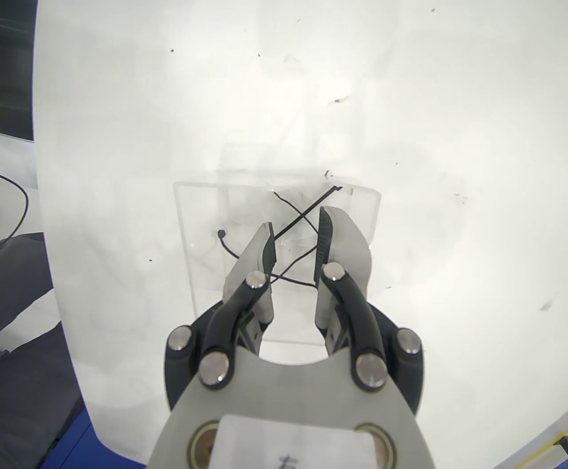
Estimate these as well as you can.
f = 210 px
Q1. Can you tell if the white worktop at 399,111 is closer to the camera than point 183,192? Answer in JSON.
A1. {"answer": true}

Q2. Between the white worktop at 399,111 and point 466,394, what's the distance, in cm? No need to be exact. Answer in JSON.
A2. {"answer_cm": 26}

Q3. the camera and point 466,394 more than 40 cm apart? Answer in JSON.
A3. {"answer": false}

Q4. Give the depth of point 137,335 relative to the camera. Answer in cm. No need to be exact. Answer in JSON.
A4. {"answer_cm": 18}

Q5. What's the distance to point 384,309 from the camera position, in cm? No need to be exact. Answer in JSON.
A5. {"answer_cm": 16}

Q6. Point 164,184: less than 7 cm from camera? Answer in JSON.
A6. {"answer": false}

